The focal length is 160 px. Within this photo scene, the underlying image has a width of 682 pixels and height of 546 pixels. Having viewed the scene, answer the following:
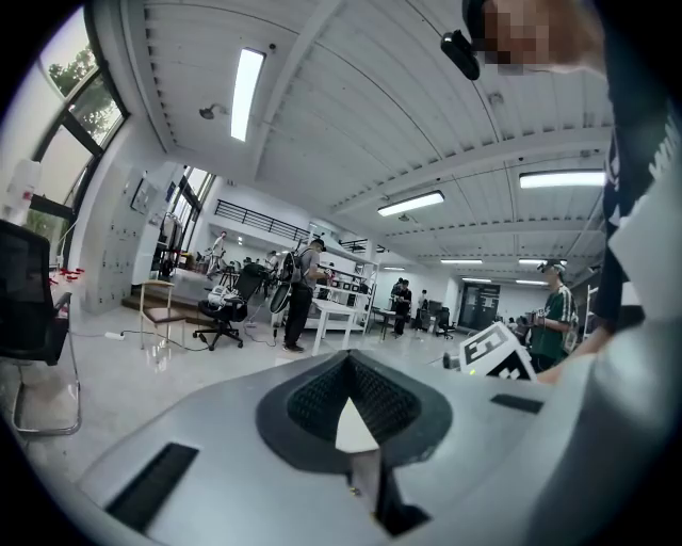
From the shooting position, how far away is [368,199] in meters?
2.822

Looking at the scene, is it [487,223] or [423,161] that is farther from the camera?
[487,223]

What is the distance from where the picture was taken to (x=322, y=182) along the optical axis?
9.522 ft

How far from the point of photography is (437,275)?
4824 mm

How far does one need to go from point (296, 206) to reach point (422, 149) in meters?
2.696

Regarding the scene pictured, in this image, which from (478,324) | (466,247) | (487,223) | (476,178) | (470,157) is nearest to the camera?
(470,157)

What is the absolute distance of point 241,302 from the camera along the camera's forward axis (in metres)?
1.798

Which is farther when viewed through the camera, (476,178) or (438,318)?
(438,318)

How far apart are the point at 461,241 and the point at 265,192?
16.308 feet

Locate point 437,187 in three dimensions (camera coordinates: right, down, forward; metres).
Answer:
(1.531, -1.381, 2.223)

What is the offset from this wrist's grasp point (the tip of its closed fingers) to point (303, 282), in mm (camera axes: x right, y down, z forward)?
(-551, 83, 2041)

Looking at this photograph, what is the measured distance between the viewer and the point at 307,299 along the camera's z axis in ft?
7.114

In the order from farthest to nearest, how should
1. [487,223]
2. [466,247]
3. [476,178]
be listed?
[466,247], [487,223], [476,178]

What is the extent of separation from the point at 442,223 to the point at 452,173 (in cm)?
179.4

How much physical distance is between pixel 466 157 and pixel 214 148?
3972mm

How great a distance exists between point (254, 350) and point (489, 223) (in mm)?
4744

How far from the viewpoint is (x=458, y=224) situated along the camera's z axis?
305.1 cm

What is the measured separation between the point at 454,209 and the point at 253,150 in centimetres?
379.6

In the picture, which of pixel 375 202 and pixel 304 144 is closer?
pixel 304 144

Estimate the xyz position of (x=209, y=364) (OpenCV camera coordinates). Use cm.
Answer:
(-140.2, 96.8, 126.4)

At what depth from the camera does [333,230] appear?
5940mm

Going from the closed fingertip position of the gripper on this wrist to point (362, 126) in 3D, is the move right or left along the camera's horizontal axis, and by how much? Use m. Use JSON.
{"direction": "right", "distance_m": 0.228}

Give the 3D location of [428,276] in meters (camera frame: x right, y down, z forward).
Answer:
(2.811, 0.154, 4.914)

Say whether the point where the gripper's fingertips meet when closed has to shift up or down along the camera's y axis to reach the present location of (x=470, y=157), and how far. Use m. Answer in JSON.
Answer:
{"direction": "up", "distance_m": 1.413}

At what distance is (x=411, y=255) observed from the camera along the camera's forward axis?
5.000 metres

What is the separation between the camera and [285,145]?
2024mm

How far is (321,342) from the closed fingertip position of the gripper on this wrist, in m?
2.943
